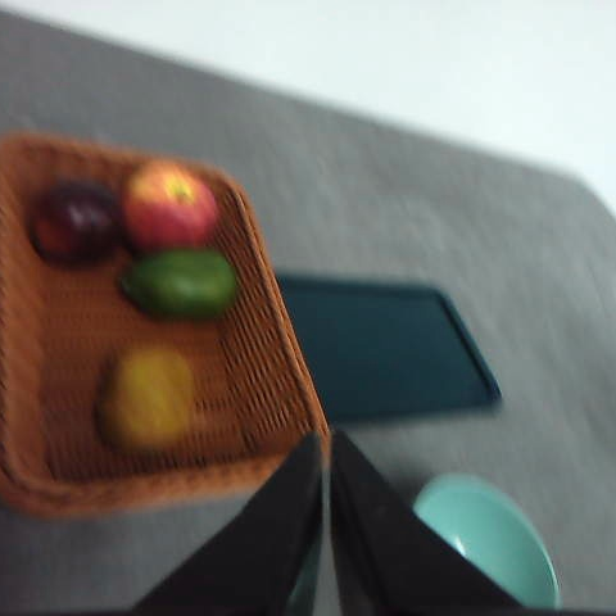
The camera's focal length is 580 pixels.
What direction, left or right, puts the gripper in line with the green fruit at <172, 282>?
Answer:
left
How far to the left or right of where the gripper is pointing is the wicker basket at <55, 321>? Measure in mm.
Answer:
186 millimetres left
Which is nearer the gripper, the tray at <389, 349> or the red apple at <170, 208>?
Answer:
the red apple
